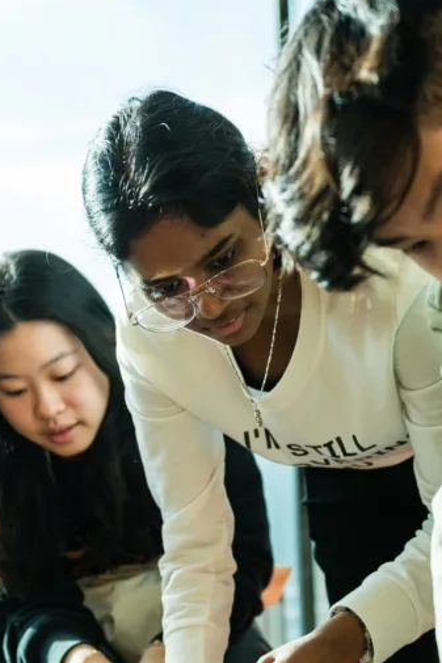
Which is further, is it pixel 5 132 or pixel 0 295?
pixel 5 132

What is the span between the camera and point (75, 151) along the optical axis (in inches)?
191

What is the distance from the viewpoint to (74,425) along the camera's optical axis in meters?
2.58

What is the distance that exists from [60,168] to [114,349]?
224 centimetres

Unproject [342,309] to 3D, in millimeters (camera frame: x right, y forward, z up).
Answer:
(200, 2087, 35)

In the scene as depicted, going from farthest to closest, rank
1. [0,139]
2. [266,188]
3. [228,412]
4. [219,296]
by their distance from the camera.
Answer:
[0,139]
[228,412]
[219,296]
[266,188]

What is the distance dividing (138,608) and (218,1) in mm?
3274

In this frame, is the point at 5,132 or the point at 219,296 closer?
the point at 219,296

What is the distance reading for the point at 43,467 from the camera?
106 inches

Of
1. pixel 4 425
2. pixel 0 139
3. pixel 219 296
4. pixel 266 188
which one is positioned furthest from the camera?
pixel 0 139

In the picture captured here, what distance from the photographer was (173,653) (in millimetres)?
2125

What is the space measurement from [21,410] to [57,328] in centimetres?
18

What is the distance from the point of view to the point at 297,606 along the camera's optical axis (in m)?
5.47

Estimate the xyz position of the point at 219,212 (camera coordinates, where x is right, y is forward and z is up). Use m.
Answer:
(0.00, 1.84, 0.17)

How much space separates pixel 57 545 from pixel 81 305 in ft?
1.66

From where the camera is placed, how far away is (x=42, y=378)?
2.55 metres

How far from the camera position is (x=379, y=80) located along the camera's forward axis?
1.15 m

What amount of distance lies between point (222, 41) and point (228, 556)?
11.1 feet

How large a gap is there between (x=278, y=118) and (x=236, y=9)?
424 cm

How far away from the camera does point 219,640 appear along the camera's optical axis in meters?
2.16

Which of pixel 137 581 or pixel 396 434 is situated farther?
pixel 137 581

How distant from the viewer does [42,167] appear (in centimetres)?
477

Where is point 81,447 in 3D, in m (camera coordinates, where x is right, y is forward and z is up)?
(-0.29, 2.60, -0.24)
